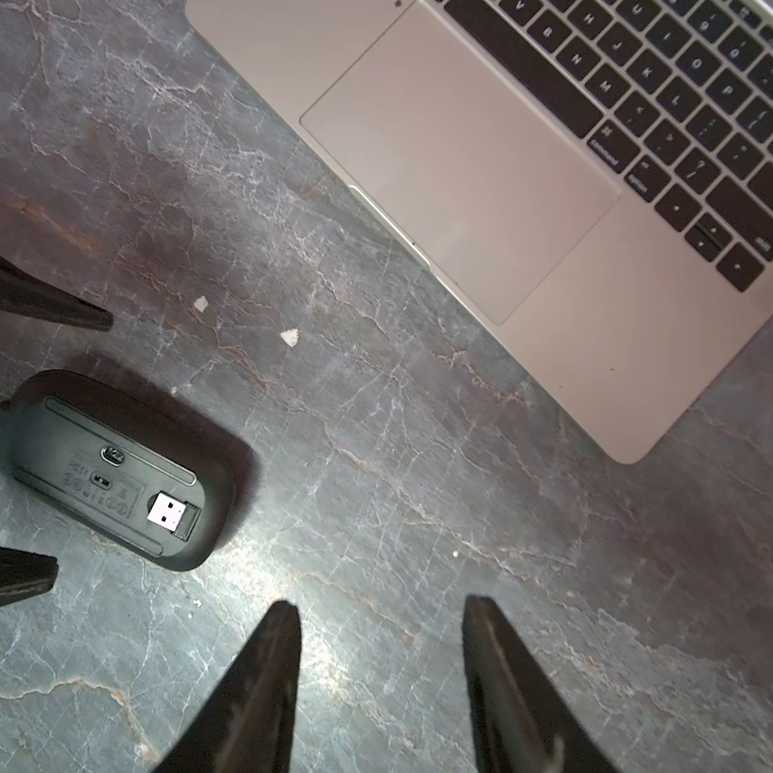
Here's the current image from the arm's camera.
How long is the black mouse in reality, in cm?

11.2

How far is the wireless mouse receiver located at (173, 515) away from the laptop located at (467, 168), in cm?

20.2

